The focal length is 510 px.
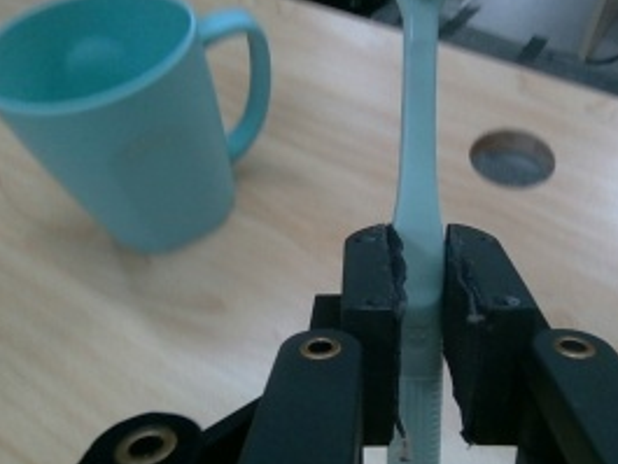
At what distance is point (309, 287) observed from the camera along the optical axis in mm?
250

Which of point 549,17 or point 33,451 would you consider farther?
point 549,17

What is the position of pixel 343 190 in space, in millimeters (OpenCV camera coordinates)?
(20, -24, 286)

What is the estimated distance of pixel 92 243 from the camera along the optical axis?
0.285 m

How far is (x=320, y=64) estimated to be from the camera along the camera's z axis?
36.1 cm

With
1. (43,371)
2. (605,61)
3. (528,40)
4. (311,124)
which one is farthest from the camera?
(528,40)

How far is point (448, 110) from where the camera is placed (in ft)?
1.034

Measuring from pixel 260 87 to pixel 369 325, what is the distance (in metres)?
0.214

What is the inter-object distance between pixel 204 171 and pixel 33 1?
325mm

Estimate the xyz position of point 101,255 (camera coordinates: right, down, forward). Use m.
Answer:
(-0.106, 0.012, 0.279)

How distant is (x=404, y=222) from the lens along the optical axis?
9.5 cm

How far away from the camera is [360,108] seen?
0.327m

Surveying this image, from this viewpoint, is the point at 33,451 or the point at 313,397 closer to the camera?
the point at 313,397

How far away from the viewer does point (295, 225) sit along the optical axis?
0.275m

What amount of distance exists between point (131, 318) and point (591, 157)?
0.262 metres

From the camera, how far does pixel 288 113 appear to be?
13.07 inches

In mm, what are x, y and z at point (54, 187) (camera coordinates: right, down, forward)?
(-145, -26, 315)

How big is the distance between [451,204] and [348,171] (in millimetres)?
62

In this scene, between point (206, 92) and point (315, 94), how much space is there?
12.7cm

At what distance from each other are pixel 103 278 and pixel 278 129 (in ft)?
0.435

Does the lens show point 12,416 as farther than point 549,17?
No

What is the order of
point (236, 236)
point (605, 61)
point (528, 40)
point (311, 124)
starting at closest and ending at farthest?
1. point (236, 236)
2. point (311, 124)
3. point (605, 61)
4. point (528, 40)

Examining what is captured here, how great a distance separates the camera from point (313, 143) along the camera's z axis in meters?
0.312
